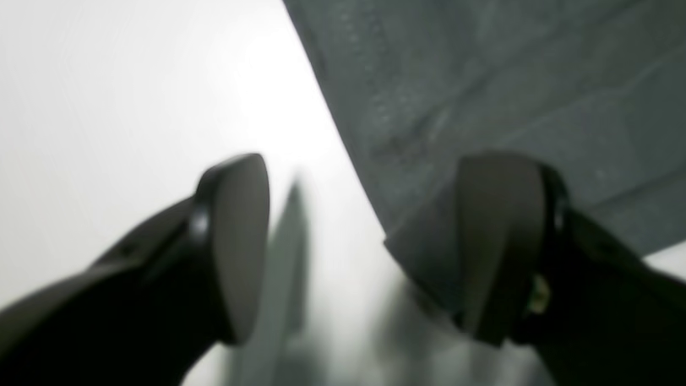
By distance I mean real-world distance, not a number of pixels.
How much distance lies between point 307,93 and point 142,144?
62 millimetres

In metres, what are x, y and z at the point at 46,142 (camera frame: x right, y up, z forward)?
(-0.106, 0.018, 0.173)

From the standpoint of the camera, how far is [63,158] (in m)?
0.173

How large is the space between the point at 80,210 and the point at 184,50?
7.0 centimetres

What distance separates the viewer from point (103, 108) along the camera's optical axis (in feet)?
0.559

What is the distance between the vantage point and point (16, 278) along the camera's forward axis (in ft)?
0.583

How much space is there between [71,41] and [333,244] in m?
0.117

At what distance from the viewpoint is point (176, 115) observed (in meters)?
0.167

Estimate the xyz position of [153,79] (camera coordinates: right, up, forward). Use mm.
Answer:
(-66, 39, 167)

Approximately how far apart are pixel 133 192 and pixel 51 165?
0.102ft

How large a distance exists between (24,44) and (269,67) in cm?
8.8

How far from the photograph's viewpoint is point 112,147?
0.171m

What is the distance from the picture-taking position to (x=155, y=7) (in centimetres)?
16.5

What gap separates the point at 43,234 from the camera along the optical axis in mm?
176

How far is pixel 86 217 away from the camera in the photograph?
0.174 m

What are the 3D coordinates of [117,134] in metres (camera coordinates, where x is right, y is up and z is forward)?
(-0.080, 0.021, 0.171)

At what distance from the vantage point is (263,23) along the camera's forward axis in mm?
161
